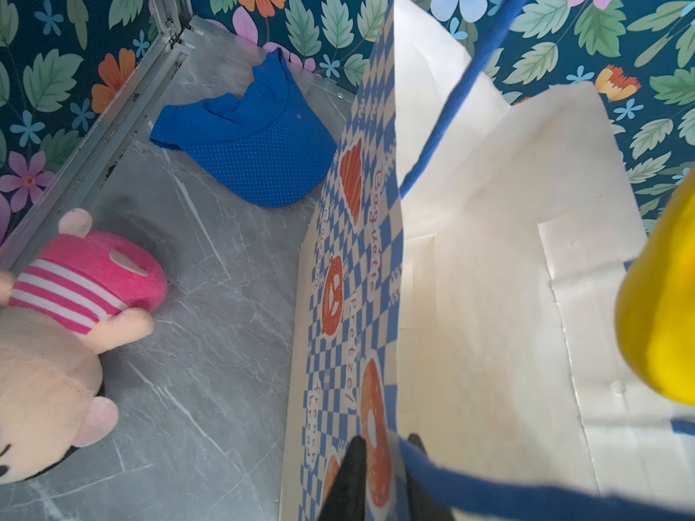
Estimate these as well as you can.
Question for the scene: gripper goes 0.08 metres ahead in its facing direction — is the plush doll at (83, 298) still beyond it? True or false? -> true
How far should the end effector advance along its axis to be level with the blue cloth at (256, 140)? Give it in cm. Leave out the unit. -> 32.8
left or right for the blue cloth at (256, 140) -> left
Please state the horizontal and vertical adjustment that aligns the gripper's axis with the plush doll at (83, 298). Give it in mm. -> 234 left, 32 down
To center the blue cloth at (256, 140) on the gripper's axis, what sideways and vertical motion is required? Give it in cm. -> 14.8 left, 6.1 up
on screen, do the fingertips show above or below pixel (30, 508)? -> above
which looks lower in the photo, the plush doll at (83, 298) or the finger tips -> the finger tips
